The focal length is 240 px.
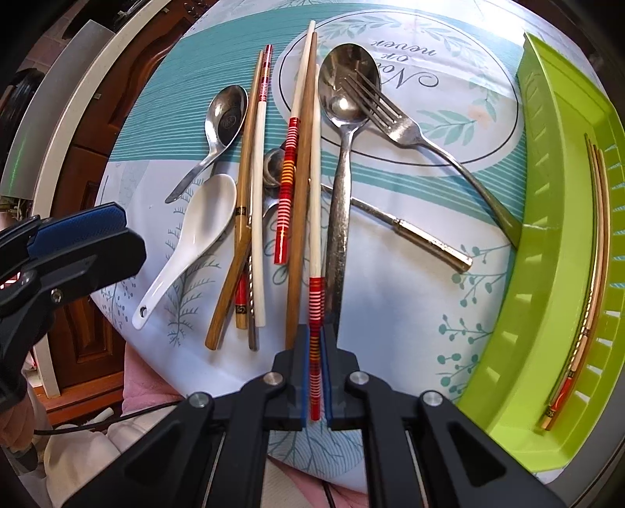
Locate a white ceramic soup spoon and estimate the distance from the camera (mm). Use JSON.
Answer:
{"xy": [195, 230], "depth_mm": 153}

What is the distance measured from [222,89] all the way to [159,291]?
16.7 centimetres

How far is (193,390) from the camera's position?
0.509 feet

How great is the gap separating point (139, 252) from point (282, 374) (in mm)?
69

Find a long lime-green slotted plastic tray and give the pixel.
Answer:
[554,250]

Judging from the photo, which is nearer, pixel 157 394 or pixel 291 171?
pixel 291 171

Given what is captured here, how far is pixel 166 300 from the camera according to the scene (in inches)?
6.56

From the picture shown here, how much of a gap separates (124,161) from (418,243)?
1.038 ft

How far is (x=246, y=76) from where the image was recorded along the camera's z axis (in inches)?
6.03

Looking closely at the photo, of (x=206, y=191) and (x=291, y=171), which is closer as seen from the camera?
(x=291, y=171)

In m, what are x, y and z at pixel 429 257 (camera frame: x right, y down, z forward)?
(0.062, -0.006, 0.118)

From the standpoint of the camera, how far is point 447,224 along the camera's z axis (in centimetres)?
11.6

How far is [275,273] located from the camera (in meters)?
0.14

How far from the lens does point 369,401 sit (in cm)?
6.7

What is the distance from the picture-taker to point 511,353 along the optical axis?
0.08m

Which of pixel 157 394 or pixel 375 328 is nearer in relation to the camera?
pixel 375 328

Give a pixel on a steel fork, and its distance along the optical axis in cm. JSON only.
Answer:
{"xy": [393, 121], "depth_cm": 11.8}

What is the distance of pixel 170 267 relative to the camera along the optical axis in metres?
0.14

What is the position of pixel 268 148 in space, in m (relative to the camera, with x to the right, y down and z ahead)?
(-0.031, -0.081, 0.145)
